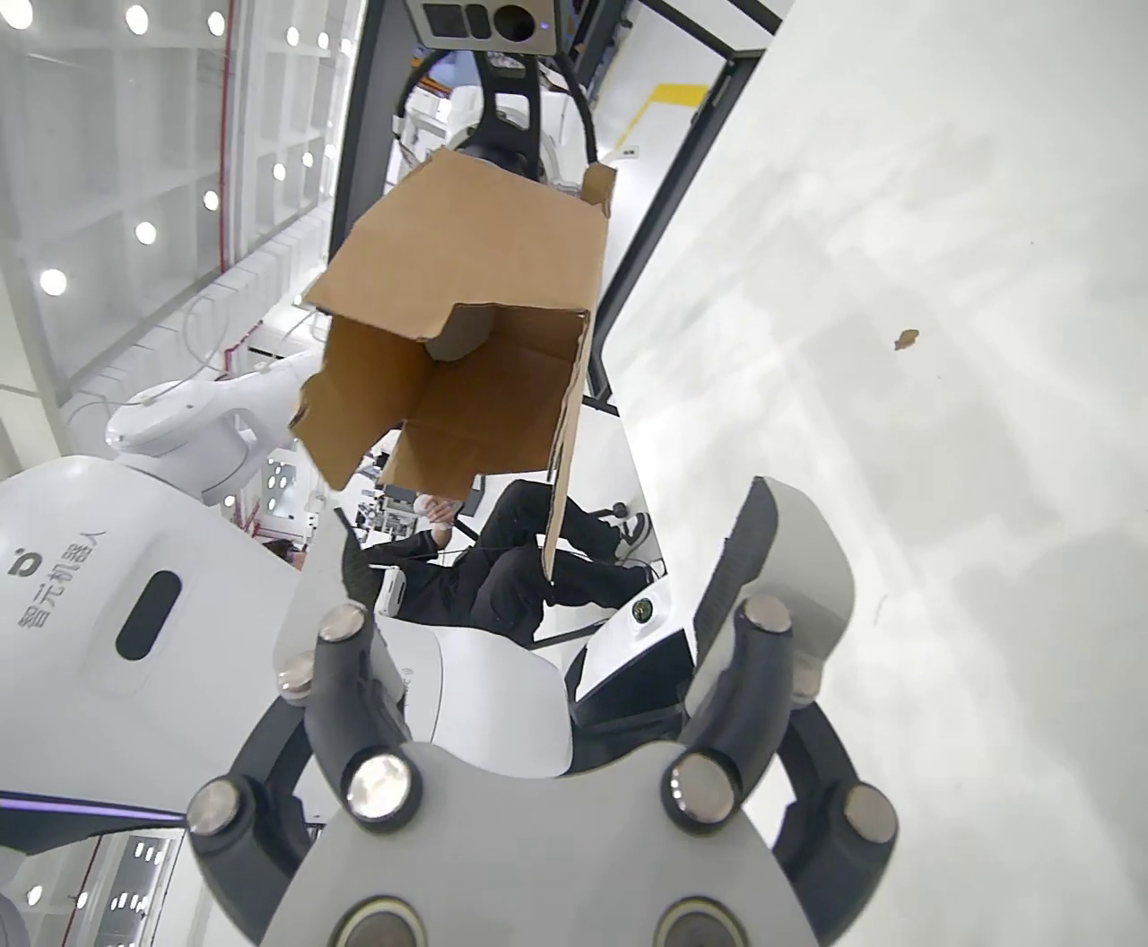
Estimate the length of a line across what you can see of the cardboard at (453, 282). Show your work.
True span: about 14.6 cm
Opposite edges: (421, 490), (473, 159)
Apparent span = sqrt((473 - 421)^2 + (490 - 159)^2) = 335 px
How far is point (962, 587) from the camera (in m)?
0.190
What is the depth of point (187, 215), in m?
3.969
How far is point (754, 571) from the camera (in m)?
0.083
